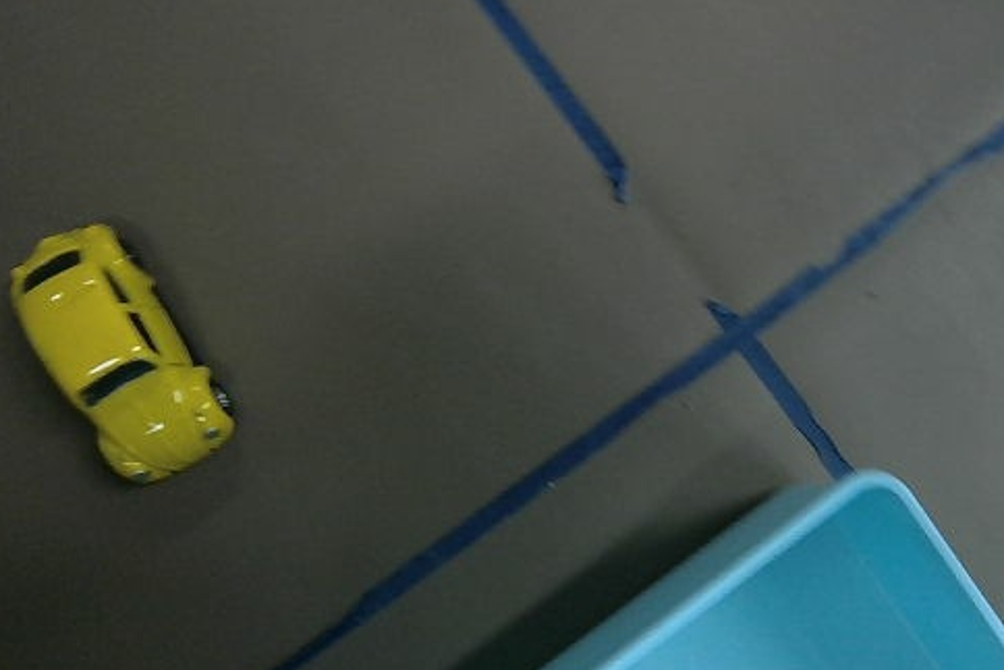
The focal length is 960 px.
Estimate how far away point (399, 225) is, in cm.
39.2
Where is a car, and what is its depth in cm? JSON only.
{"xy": [104, 335], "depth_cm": 35.2}
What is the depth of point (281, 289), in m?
0.387
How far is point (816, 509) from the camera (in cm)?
32.5
